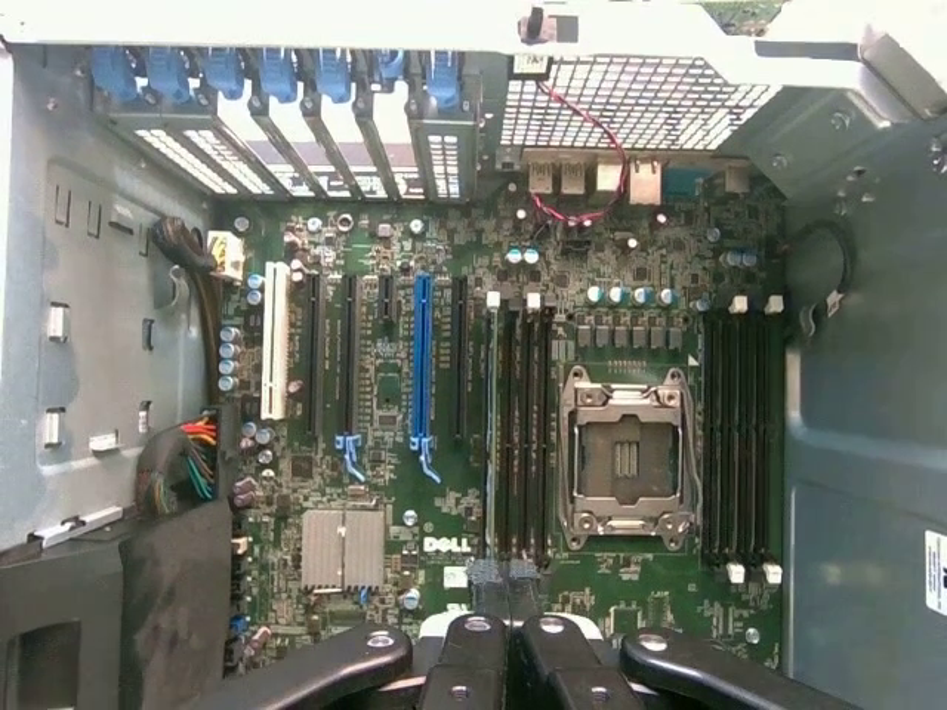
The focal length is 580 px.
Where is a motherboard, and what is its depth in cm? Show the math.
Location: (481, 383)
Edges: (245, 425), (782, 421)
Size in the image = √((782 − 245)² + (425 − 421)²) = 537 px
Actual size ≈ 30.6 cm
Distance from the camera = focal length × actual size ÷ size in the image = 580 × 30.6 ÷ 537 = 33.1 cm
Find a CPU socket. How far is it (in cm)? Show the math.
Location: (629, 481)
Edges: (628, 385), (628, 534)
Size in the image = 534 − 385 = 149 px
Actual size ≈ 8.4 cm
Distance from the camera = focal length × actual size ÷ size in the image = 580 × 8.4 ÷ 149 = 32.7 cm
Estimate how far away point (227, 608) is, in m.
0.301
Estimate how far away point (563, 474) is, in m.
0.330
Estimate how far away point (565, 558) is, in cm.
33.1
